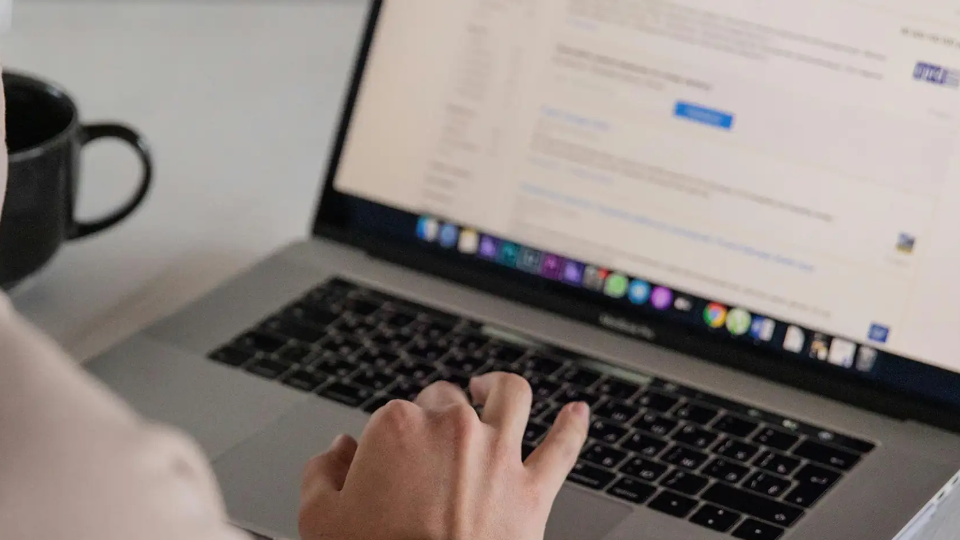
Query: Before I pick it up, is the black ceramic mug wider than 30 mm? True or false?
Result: True
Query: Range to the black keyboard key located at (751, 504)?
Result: About 738 mm
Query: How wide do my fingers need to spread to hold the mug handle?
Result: About 38 mm
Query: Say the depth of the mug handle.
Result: About 908 mm
